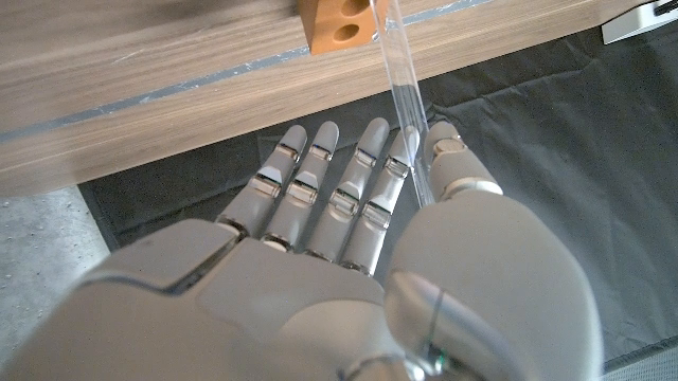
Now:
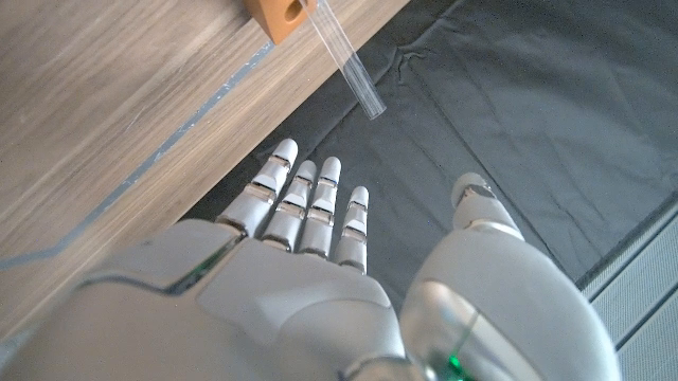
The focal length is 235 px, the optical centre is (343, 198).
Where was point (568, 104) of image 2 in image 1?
[562, 231]
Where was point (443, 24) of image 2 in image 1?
[481, 104]
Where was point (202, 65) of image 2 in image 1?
[228, 37]
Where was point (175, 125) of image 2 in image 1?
[176, 79]
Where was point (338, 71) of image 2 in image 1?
[369, 98]
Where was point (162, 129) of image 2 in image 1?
[159, 77]
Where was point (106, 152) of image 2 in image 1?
[81, 74]
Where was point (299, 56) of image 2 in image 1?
[335, 70]
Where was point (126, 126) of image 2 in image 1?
[115, 58]
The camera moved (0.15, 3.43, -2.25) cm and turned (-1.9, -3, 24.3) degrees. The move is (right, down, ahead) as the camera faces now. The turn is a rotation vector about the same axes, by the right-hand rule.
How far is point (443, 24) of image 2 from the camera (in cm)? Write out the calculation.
Match in image 1: (481, 104)
Lens distortion: small, but non-square pixels can throw off triangulation
Depth by eye ≈ 55.1 cm
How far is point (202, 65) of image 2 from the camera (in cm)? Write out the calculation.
Match in image 1: (228, 37)
Lens distortion: small, but non-square pixels can throw off triangulation
Depth by eye ≈ 22.7 cm
